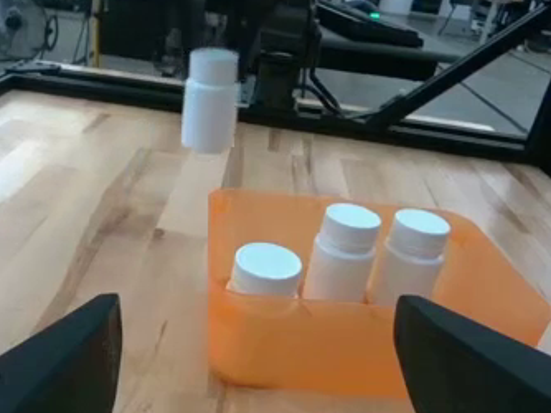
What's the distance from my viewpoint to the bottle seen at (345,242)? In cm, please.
About 33.5 centimeters from the camera.
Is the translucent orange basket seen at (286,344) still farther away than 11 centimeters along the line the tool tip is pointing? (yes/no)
yes
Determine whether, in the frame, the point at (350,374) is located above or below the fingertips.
In the frame, the point at (350,374) is below the fingertips.
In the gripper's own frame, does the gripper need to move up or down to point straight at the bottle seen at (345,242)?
Go down.
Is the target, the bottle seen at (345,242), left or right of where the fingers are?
My answer: right.
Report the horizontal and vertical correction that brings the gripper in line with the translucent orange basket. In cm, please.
Shift it 2.9 centimeters right and 10.2 centimeters down.
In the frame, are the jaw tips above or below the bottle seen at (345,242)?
In the frame, the jaw tips are below the bottle seen at (345,242).
